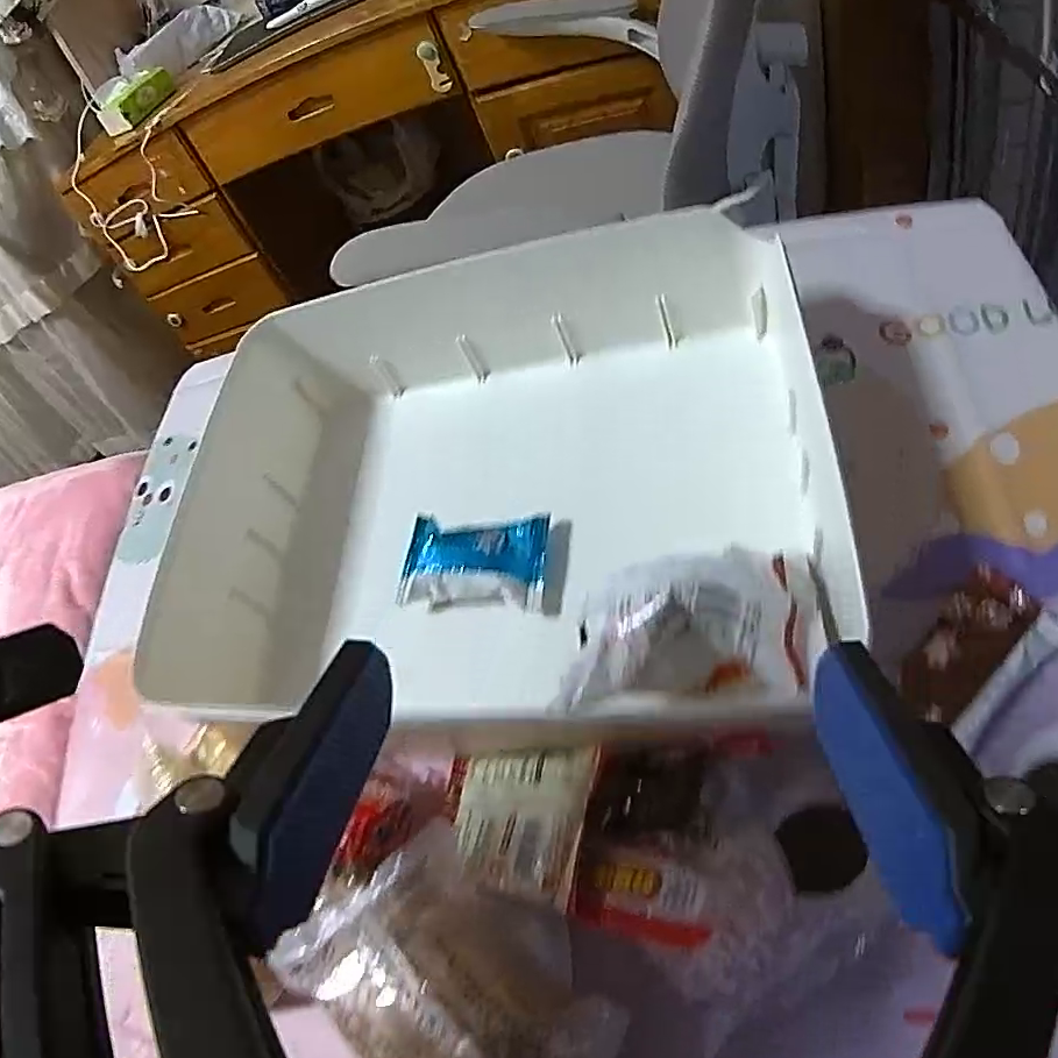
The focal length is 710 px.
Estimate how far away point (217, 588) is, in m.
0.338
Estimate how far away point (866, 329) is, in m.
0.388
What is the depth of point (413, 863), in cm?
23.6
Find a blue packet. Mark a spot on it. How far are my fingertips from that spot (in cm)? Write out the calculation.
Where the fingertips would meet: pixel (608, 658), depth ~ 12.9 cm
Blue packet: pixel (498, 561), depth ~ 33.7 cm
Ahead = object depth - fingertip depth = 33.7 - 12.9 = 20.8 cm
Right of the fingertips ~ -5.1 cm
Down from the fingertips ~ 1.1 cm
Straight-line distance = sqrt(ahead**2 + right**2 + down**2) = sqrt(20.8**2 + (-5.1)**2 + 1.1**2) = 21.4 cm
